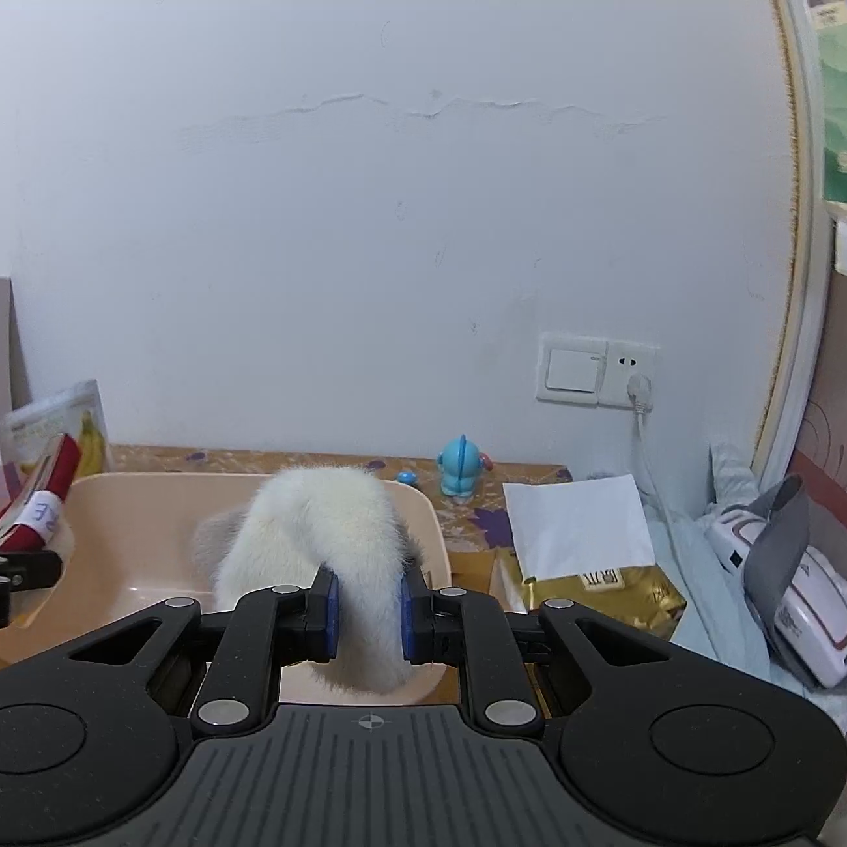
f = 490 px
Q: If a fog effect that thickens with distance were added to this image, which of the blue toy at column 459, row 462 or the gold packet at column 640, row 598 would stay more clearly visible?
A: The gold packet.
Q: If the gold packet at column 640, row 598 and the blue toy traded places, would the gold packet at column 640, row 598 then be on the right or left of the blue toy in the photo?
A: Left.
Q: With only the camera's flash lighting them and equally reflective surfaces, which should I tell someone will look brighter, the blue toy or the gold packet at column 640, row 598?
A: The gold packet.
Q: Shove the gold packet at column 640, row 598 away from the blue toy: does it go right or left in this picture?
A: Right.
